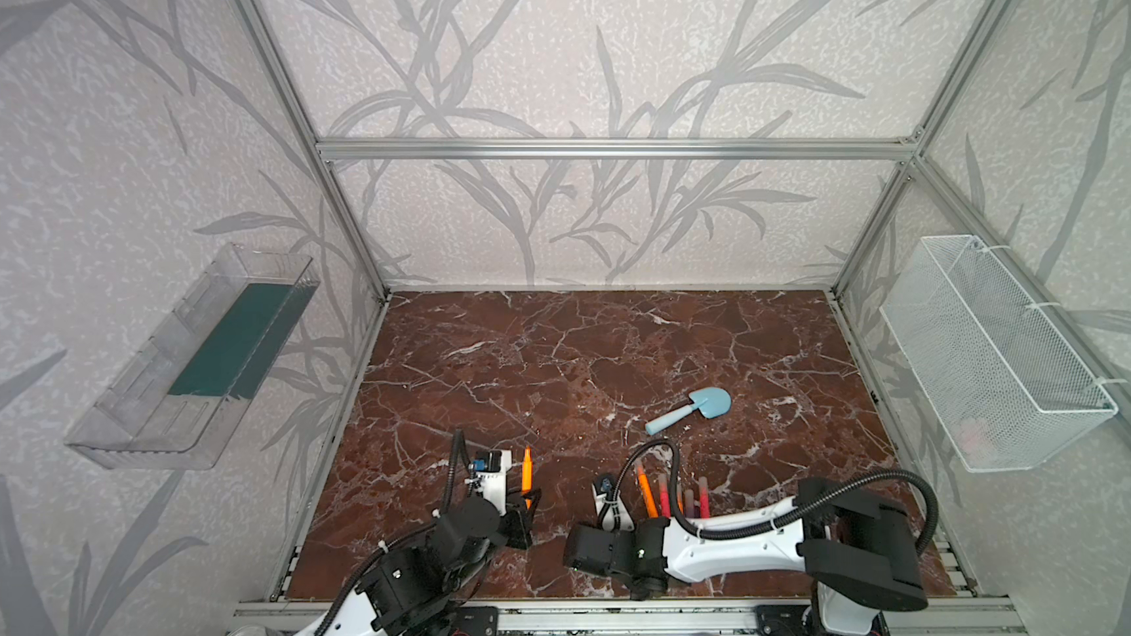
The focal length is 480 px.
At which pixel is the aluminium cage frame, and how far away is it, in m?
(633, 617), 0.779 m
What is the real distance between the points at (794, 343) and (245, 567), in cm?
116.4
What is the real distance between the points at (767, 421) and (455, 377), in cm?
67.6
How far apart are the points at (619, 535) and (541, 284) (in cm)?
75.8
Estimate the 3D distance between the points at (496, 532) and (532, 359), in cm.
47.7
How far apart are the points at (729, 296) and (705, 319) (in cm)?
10.8
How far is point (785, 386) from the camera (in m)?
1.061
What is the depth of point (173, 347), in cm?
66.5
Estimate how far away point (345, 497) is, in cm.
89.6
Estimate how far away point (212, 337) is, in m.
0.715
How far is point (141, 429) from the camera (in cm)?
61.5
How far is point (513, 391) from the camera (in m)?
1.046
